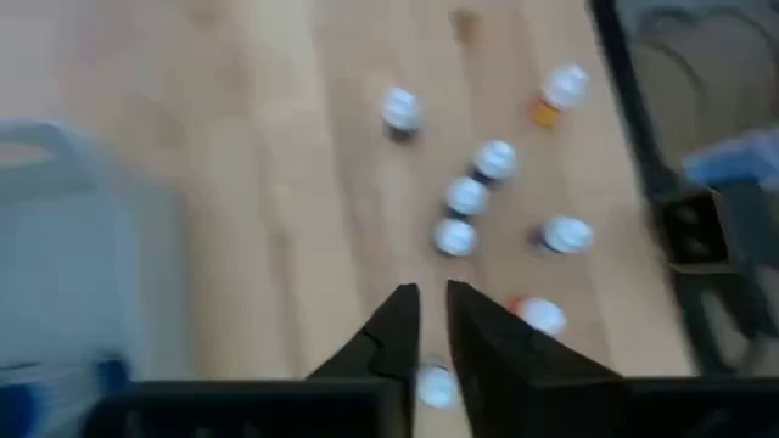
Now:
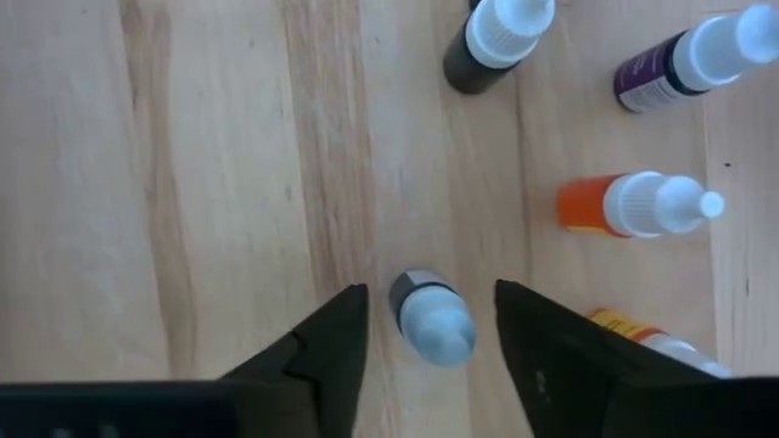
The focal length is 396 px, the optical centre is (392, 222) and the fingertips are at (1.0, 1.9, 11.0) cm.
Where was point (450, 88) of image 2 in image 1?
[440, 256]
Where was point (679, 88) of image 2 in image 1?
[554, 250]
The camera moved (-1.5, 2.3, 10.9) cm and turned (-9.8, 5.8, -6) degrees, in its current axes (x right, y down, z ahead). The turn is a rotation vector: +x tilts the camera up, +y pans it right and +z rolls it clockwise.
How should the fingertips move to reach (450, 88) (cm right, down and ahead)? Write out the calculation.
Match in image 1: (440, 256)
Lens distortion: small
With the camera's turn undone = (440, 256) rotated by (9.8, -5.8, 6) degrees = (399, 191)
Shift in y = 191 − 88 = 103 px
Pixels from centre = 191 − 222 = -31 px
Depth = (focal length × move down − pixels from centre × move ahead) / shift = (396 × 2.3 − (-31) × 10.9) / 103 = (910.8 − (-337.9)) / 103 = 1248.7 / 103 = 12.1 cm
Right of the camera = (x − centre x) × depth / focal length = (450 − 392) × 12.1 / 396 = 1.8 cm
Down from the camera = (y − centre y) × depth / focal length = (88 − 222) × 12.1 / 396 = -4.1 cm
Offset = (right, down, depth) − fingertips = (1.8, -4.1, 12.1) − (1.0, 1.9, 11.0) = (0.8, -6.0, 1.1) cm
Between the fingers? no
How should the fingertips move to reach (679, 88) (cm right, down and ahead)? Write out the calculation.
Match in image 1: (554, 250)
Lens distortion: small
With the camera's turn undone = (554, 250) rotated by (9.8, -5.8, 6) degrees = (509, 197)
Shift in x = 509 − 679 = -170 px
Pixels from centre = 509 − 392 = 117 px
Depth = (focal length × move right − pixels from centre × move ahead) / shift = (396 × (-1.5) − 117 × 10.9) / (-170) = (-594 − 1275.3) / (-170) = -1869.3 / (-170) = 11.0 cm
Right of the camera = (x − centre x) × depth / focal length = (679 − 392) × 11.0 / 396 = 8.0 cm
Down from the camera = (y − centre y) × depth / focal length = (88 − 222) × 11.0 / 396 = -3.7 cm
Offset = (right, down, depth) − fingertips = (8.0, -3.7, 11.0) − (1.0, 1.9, 11.0) = (7.0, -5.6, 0.0) cm
Between the fingers? no
